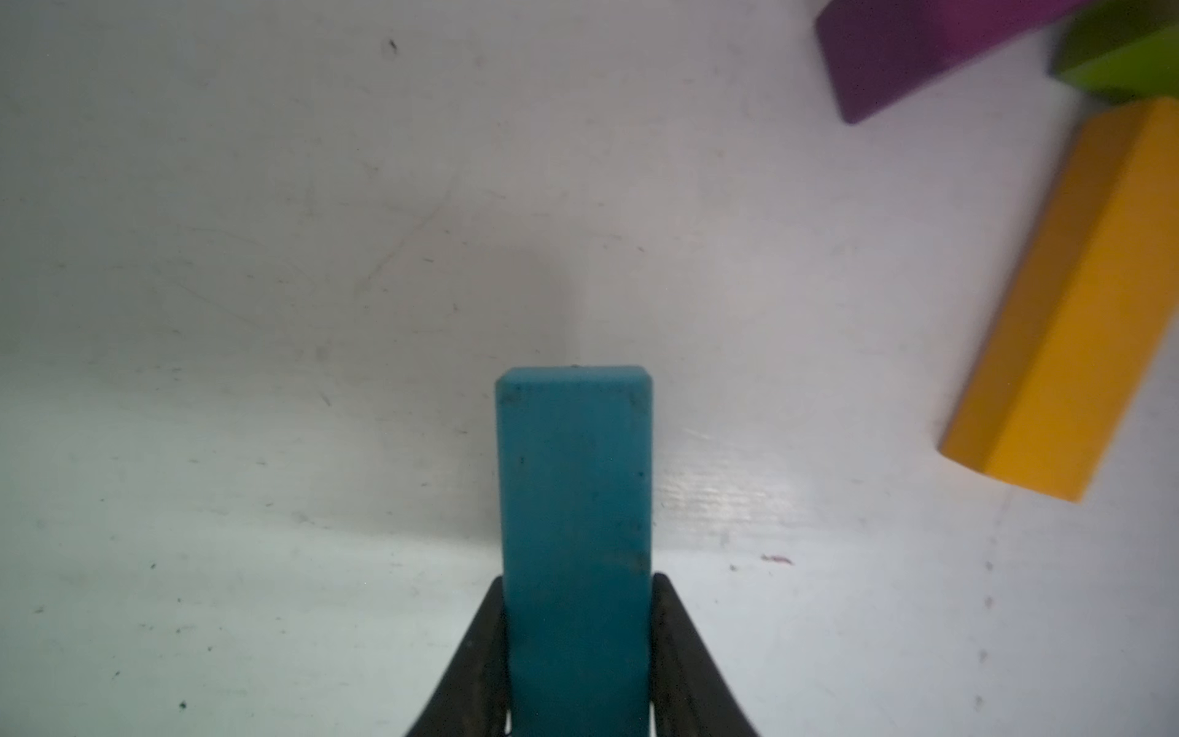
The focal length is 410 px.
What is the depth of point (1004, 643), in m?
0.130
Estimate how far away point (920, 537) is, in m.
0.124
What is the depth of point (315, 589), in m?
0.126
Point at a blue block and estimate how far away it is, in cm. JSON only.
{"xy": [571, 416], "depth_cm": 7.5}
